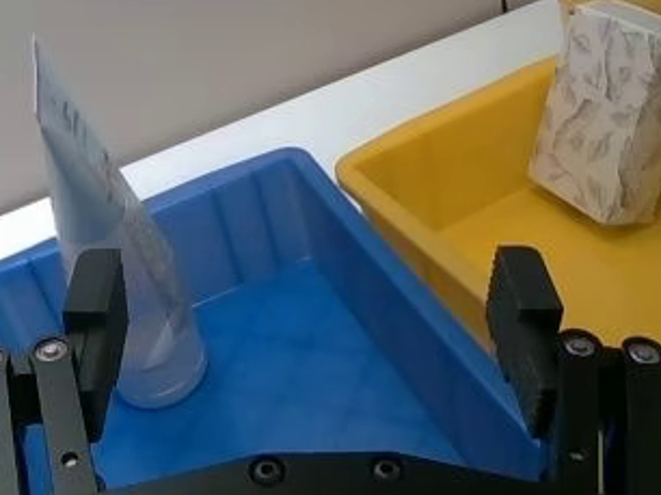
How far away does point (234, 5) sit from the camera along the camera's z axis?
1.725 feet

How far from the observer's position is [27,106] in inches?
19.52

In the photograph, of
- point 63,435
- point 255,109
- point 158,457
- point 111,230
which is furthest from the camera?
point 255,109

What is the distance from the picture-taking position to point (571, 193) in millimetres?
435

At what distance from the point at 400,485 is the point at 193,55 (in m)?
0.45

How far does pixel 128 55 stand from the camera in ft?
1.67

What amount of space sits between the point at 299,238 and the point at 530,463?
0.18 meters

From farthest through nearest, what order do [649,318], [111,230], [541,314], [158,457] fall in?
[649,318] > [158,457] > [111,230] > [541,314]

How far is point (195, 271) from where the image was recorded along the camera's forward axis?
1.349ft

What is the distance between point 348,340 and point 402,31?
0.29m

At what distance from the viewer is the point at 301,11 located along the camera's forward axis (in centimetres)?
55.3

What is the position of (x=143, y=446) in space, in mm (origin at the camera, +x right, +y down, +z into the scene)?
(-78, 82, 357)

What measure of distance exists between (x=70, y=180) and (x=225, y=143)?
269 mm

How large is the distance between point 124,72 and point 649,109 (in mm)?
303

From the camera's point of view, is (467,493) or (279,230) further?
(279,230)

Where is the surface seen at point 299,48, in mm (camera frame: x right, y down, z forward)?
(-22, -135, 569)

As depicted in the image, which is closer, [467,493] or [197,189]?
[467,493]

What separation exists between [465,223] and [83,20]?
0.817 ft

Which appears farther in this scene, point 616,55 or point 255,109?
point 255,109

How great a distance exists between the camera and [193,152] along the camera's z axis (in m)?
0.54

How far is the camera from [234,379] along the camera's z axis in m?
0.38

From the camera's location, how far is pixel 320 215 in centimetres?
38.7

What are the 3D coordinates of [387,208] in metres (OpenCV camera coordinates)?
(0.023, -0.017, 0.358)
